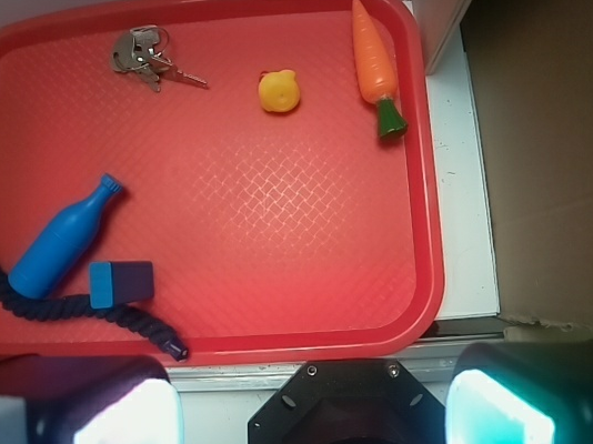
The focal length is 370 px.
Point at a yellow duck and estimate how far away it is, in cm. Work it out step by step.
Location: (279, 91)
Edges: (279, 70), (279, 112)
Apparent size = 112 - 70 = 42 px
True size ≈ 3.2 cm
Distance = focal length * true size / apparent size = 370 * 3.2 / 42 = 28.2 cm
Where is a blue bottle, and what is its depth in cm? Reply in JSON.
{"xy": [66, 241], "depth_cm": 27.4}
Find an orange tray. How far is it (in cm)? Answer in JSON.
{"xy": [297, 252], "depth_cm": 28.9}
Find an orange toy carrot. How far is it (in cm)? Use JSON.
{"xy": [374, 63], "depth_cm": 27.6}
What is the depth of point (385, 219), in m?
0.29
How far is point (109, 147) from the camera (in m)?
0.30
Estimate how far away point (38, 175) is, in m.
0.30
